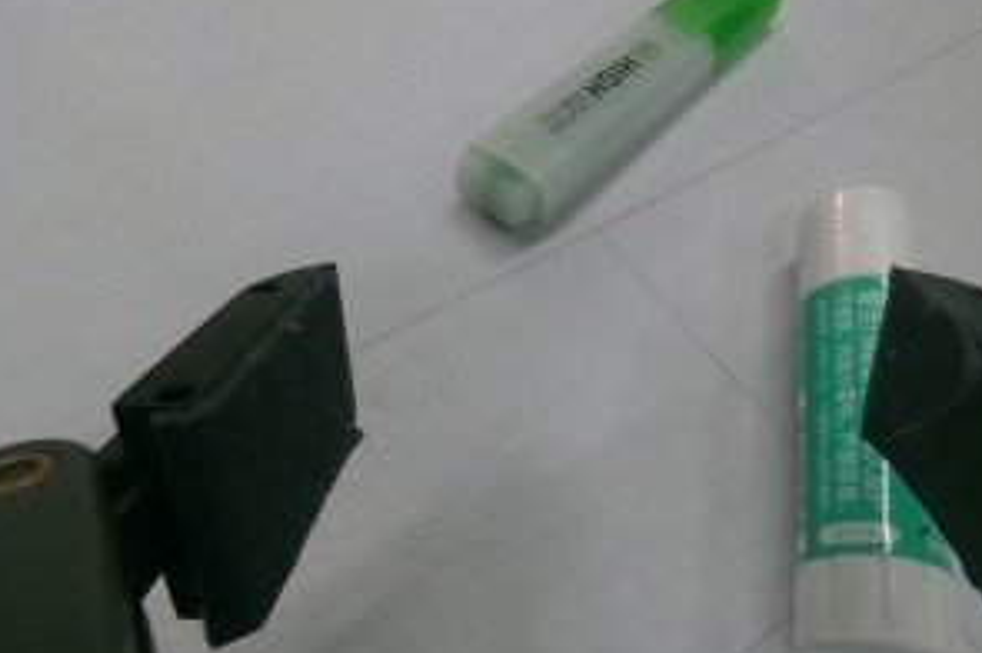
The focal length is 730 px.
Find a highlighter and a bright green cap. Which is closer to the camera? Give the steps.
Highlighter: at (560, 141), depth ~ 16.8 cm
Bright green cap: at (710, 21), depth ~ 19.7 cm
Comparison: 16.8 < 19.7
Closer: highlighter
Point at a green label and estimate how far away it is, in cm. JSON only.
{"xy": [870, 521], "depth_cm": 11.7}
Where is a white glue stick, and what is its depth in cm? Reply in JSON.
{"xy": [877, 614], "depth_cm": 11.0}
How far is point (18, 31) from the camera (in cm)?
19.2
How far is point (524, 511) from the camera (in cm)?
13.8
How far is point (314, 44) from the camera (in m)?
0.200
